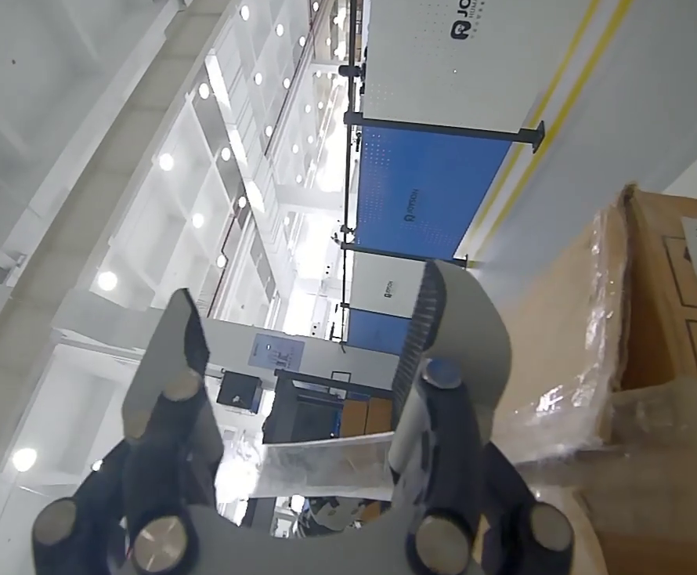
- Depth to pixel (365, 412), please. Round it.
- approximately 100 centimeters
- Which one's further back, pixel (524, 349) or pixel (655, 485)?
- pixel (524, 349)
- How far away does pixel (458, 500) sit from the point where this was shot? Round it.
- approximately 7 centimeters
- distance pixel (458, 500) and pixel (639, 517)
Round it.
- approximately 9 centimeters
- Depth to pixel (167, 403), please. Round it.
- approximately 8 centimeters
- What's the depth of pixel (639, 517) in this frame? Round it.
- approximately 11 centimeters
